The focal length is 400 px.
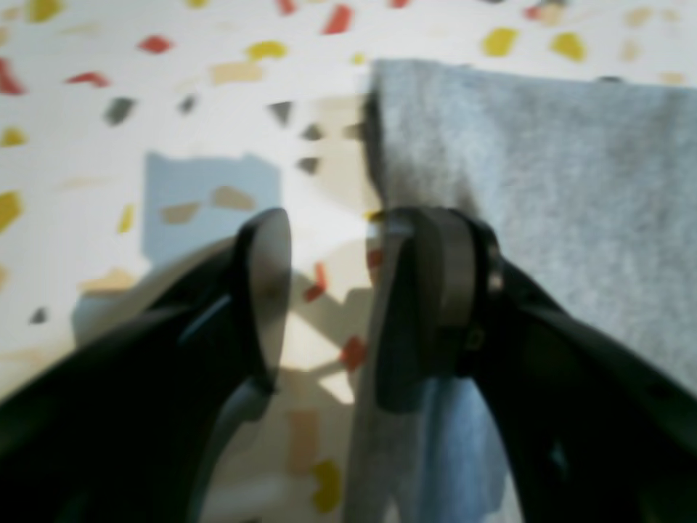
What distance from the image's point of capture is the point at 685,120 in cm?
13.6

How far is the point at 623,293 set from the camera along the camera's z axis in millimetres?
121

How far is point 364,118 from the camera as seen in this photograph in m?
0.134

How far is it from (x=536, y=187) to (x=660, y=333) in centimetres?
6.0

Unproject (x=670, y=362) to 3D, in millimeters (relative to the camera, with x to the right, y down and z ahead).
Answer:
(101, 31, 118)

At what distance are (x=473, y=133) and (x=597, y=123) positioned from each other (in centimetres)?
4.7

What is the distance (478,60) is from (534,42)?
2.4cm

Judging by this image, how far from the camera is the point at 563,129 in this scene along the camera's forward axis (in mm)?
135

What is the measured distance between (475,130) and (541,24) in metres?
0.057

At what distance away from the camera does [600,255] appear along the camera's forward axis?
12.4 centimetres

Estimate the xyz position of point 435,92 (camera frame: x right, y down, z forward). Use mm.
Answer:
(30, -57, 133)

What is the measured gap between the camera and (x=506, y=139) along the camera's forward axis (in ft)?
0.438

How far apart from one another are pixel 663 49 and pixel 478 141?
0.300ft

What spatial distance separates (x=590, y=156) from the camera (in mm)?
133

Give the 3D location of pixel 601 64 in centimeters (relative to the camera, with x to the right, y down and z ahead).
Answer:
(9.5, -7.4, 14.4)

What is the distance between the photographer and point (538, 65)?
0.468ft

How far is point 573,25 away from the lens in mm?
147

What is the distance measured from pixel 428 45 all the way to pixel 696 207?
10.8cm
